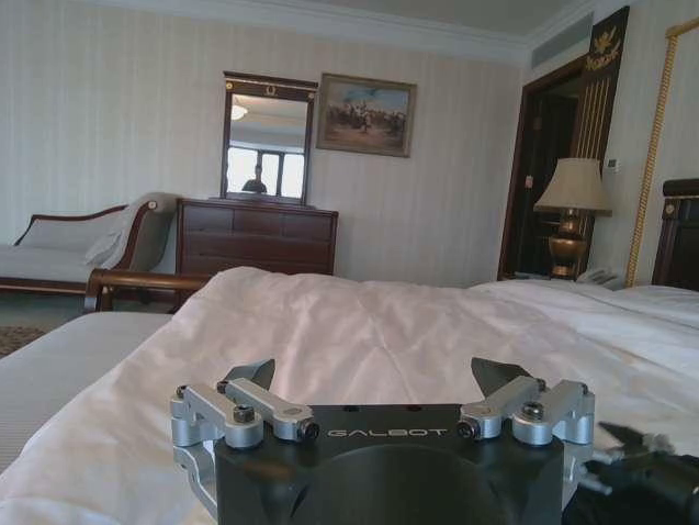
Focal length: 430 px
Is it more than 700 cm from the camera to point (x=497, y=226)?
nope
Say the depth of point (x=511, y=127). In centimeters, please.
387.1 cm
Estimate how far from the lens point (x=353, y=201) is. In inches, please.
148.3 in
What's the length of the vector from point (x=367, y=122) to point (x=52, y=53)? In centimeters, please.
248.0 cm
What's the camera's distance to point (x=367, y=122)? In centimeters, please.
368.5 cm
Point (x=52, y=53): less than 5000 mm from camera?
yep
